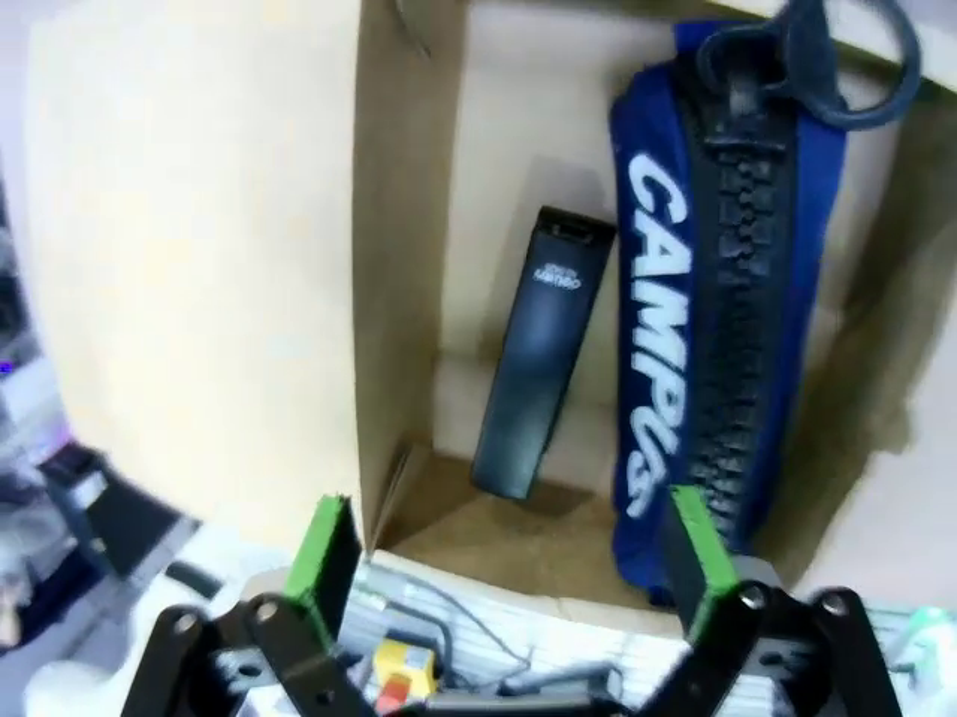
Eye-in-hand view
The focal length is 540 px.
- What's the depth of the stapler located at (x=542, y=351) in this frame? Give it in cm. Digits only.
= 21.4
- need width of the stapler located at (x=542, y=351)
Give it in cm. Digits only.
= 3.0
